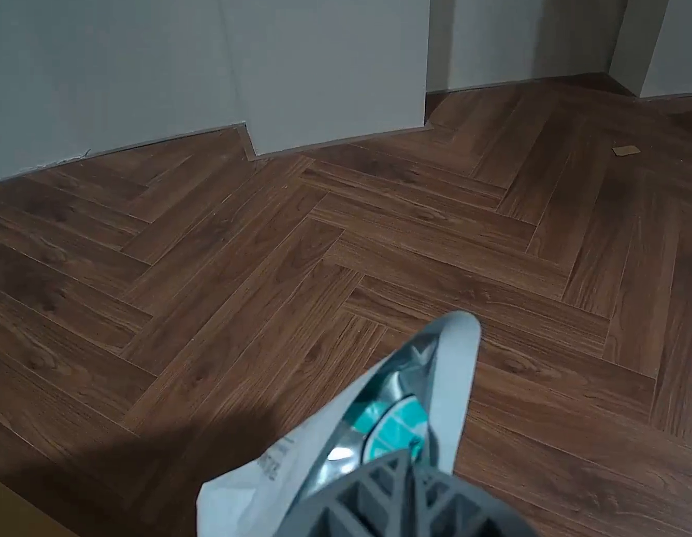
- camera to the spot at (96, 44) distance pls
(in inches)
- approx. 51.2 in
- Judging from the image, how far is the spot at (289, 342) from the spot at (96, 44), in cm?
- approx. 95.6 cm
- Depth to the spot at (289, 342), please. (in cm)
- approx. 94.8 cm
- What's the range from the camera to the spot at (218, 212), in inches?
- approx. 49.1 in
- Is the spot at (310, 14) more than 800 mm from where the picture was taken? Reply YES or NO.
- YES
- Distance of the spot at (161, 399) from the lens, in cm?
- approx. 87.8 cm
